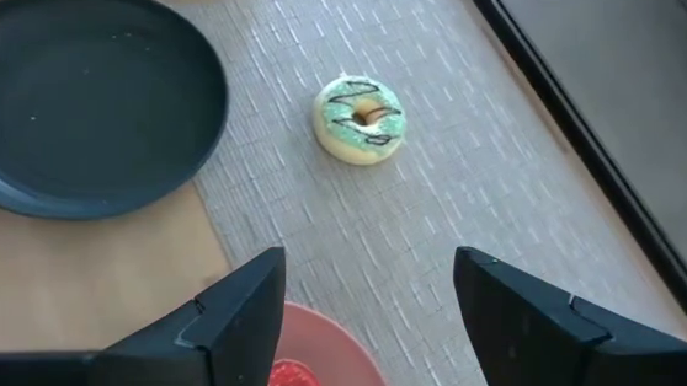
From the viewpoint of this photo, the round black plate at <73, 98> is 30.3 centimeters away.
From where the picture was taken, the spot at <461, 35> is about 45.6 centimeters away.
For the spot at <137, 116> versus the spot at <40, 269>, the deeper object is the spot at <137, 116>.
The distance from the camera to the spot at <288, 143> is 34.6 centimeters.
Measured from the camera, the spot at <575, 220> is 40.4 centimeters away.
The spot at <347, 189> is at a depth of 34.5 centimeters.
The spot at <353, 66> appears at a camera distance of 39.6 centimeters.
